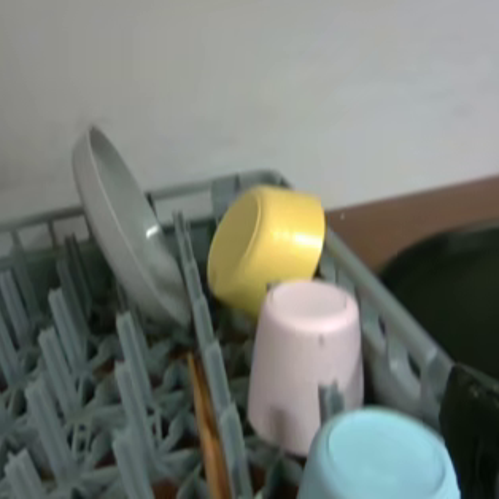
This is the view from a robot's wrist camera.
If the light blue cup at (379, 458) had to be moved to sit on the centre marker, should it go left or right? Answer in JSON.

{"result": "left"}

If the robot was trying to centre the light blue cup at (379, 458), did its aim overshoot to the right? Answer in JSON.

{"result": "no"}

